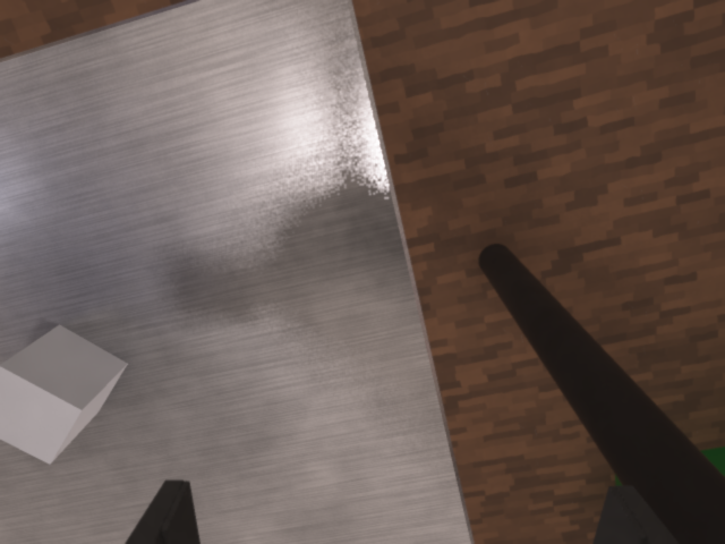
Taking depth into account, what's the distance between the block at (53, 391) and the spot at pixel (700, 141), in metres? It comes to 1.353 m.
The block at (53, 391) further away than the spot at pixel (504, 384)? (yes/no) No
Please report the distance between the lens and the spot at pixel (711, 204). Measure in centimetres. It's roughly 112.4 cm from the lens.
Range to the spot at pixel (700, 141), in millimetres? The spot at pixel (700, 141) sits about 1072 mm away.
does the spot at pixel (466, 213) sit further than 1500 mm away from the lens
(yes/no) No
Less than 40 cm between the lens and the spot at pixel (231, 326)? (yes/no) Yes
